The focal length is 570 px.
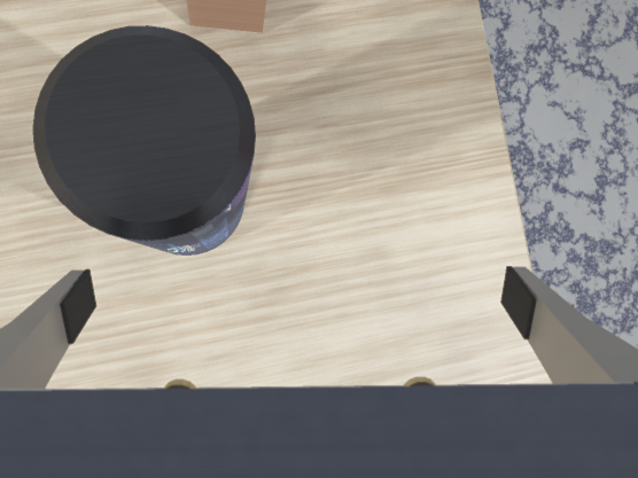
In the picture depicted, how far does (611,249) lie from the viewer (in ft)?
3.457

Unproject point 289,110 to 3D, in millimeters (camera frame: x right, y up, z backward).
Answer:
(-14, 62, -278)

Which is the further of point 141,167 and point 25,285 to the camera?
point 25,285

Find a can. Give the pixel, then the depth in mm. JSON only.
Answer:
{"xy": [147, 139], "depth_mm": 136}

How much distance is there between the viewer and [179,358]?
0.263 m

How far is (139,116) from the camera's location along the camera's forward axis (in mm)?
136

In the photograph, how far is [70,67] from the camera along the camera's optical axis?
0.439ft

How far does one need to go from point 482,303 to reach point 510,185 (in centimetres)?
6.2

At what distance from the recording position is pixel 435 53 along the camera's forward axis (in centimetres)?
29.1

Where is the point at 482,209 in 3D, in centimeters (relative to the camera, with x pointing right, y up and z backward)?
(8.2, 1.5, -29.0)

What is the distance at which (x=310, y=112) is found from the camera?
0.279 m

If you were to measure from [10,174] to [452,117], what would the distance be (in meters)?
0.211

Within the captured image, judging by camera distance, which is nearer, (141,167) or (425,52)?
(141,167)

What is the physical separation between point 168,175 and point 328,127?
0.155 m

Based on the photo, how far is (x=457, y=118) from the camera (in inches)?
11.44

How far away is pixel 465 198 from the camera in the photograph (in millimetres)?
289

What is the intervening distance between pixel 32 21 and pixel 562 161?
97.4 centimetres

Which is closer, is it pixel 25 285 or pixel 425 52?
pixel 25 285
